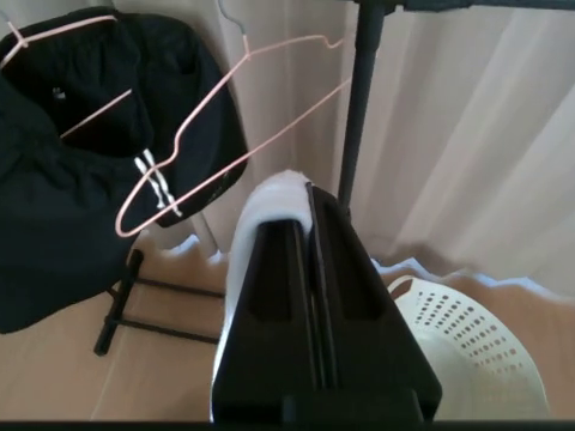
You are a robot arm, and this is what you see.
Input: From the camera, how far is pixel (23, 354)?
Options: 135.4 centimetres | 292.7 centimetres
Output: 135.4 centimetres
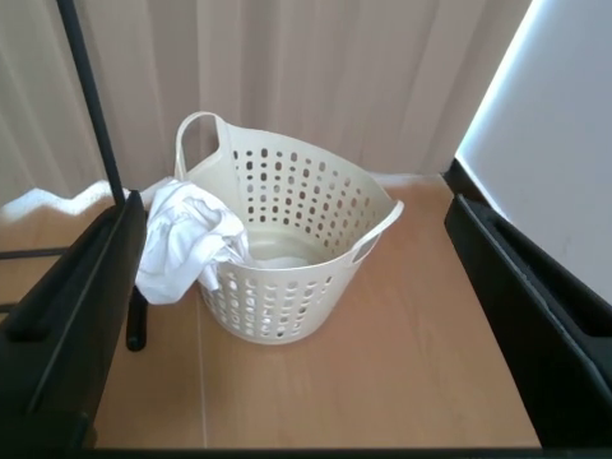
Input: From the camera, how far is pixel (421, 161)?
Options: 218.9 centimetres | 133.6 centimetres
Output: 133.6 centimetres
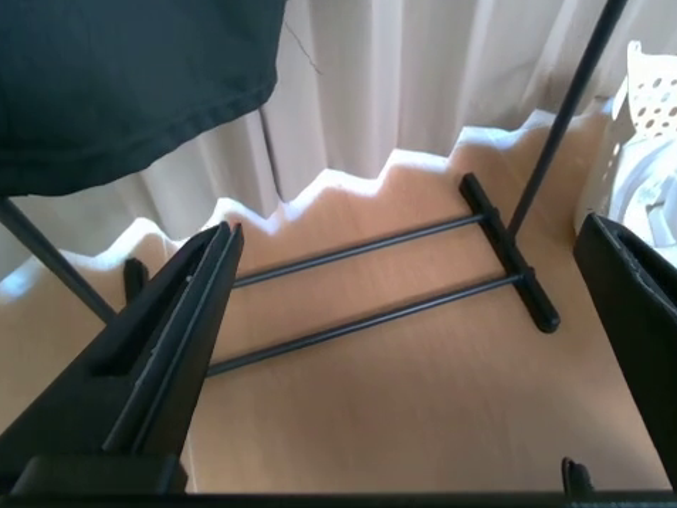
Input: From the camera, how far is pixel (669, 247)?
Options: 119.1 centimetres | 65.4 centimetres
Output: 65.4 centimetres
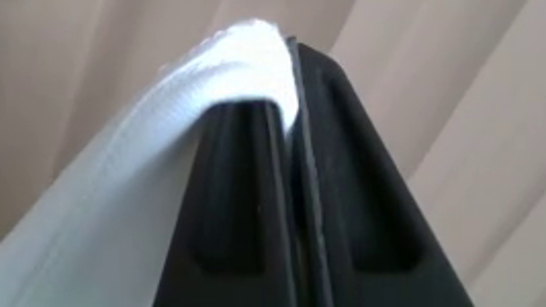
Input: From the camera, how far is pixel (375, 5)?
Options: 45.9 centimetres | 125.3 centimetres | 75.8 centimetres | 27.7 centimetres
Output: 75.8 centimetres
